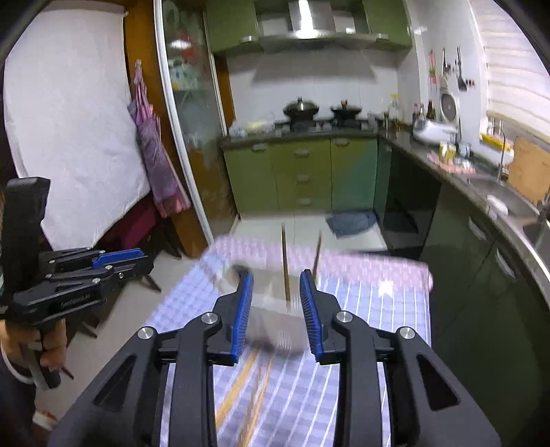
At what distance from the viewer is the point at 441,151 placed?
754 mm

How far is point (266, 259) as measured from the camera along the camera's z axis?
545 mm

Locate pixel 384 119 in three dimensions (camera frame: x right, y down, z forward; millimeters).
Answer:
(989, -945, 1503)

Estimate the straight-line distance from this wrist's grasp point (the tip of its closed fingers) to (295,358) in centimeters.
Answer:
27.4

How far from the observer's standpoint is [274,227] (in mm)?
1950

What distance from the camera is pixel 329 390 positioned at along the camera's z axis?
0.257 meters

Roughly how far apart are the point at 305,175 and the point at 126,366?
70.02 inches

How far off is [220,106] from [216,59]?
498mm

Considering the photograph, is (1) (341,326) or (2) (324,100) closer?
(1) (341,326)

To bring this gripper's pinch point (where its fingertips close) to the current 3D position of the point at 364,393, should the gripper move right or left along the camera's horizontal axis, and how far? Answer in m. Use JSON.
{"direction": "right", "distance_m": 0.025}

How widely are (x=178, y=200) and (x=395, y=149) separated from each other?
1.501m

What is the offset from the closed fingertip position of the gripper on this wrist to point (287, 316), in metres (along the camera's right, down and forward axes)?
(0.018, 0.071, 0.110)

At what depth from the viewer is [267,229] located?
193.1cm

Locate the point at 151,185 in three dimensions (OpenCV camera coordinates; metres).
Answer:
(-0.785, -0.273, 1.202)

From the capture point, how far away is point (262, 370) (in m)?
0.306

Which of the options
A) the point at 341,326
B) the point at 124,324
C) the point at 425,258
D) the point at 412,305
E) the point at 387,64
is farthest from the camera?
the point at 387,64

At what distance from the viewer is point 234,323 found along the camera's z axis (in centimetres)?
7.9

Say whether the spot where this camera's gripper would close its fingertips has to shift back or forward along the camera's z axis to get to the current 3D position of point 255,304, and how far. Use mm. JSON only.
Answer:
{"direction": "forward", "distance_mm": 124}

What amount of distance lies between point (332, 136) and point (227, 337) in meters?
1.686

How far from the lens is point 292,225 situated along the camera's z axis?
193.7 centimetres

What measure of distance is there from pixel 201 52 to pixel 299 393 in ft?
6.699

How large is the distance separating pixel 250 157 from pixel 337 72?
4.096 feet

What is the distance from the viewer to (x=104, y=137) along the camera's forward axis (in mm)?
800

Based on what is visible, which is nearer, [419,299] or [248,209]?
[419,299]

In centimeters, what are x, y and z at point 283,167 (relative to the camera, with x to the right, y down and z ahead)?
(9.2, -48.9, 170.9)

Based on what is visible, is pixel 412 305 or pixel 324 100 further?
pixel 324 100

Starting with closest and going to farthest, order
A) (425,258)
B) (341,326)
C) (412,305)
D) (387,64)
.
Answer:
(341,326)
(412,305)
(425,258)
(387,64)
